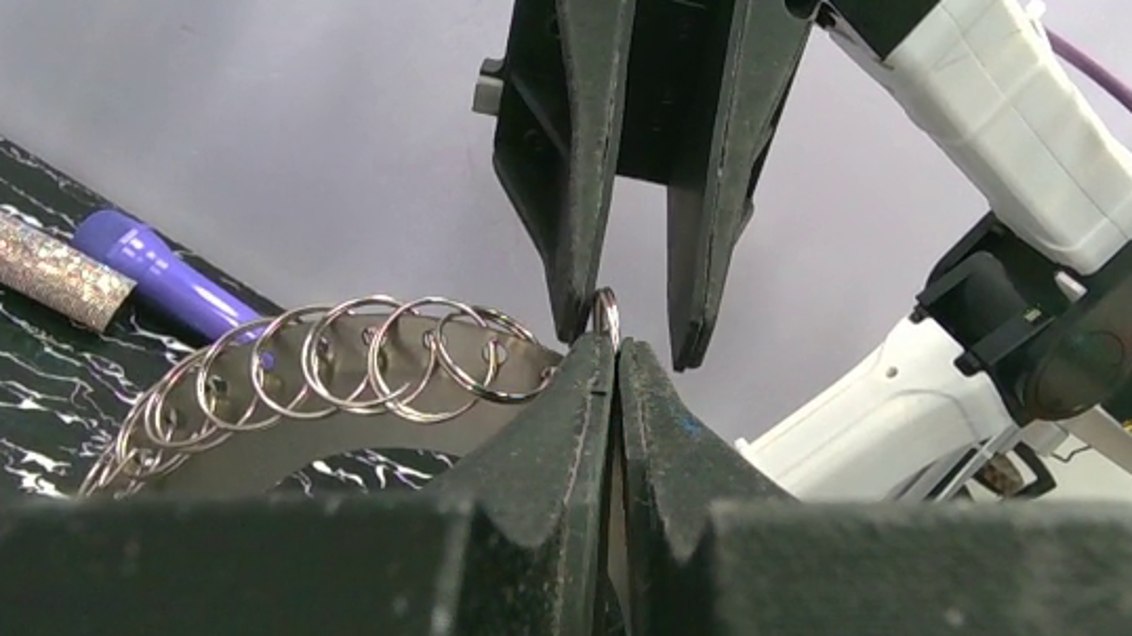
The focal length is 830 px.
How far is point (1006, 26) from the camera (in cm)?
32.1
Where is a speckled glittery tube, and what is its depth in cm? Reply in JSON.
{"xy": [13, 253], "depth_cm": 50.7}
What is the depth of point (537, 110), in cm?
19.9
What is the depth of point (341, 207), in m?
0.69
